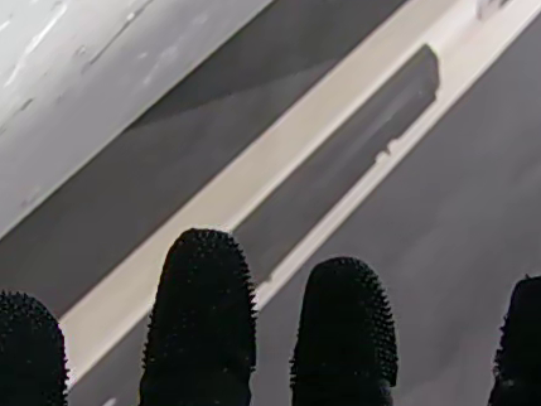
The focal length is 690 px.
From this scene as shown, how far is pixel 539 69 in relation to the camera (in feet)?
2.287

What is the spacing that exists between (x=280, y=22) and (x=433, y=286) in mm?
269

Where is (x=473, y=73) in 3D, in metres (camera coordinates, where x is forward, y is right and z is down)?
(0.672, 0.200, -0.125)

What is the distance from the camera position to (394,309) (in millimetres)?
581

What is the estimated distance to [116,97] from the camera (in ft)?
1.600

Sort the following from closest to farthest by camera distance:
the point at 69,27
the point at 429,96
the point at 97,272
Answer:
the point at 69,27 < the point at 97,272 < the point at 429,96

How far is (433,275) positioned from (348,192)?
4.17 inches

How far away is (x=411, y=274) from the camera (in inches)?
23.43

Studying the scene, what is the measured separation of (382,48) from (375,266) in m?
0.207

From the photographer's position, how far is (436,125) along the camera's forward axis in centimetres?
64.3

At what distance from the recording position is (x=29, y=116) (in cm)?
39.5

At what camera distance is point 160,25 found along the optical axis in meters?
0.456

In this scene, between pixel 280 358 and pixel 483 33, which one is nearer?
pixel 280 358

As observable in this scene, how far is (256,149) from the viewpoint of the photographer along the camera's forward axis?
58.4 centimetres

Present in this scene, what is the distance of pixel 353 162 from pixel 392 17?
0.507 feet

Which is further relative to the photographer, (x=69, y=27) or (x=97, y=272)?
(x=97, y=272)

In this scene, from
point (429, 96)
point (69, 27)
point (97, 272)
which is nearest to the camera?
point (69, 27)

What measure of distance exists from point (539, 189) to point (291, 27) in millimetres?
283

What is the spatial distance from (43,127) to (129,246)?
13.4cm

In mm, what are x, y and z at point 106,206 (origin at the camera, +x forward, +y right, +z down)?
(533, -121, 4)

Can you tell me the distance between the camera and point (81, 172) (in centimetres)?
53.3

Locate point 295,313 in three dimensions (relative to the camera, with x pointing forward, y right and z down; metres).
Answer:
(0.555, 0.022, 0.090)
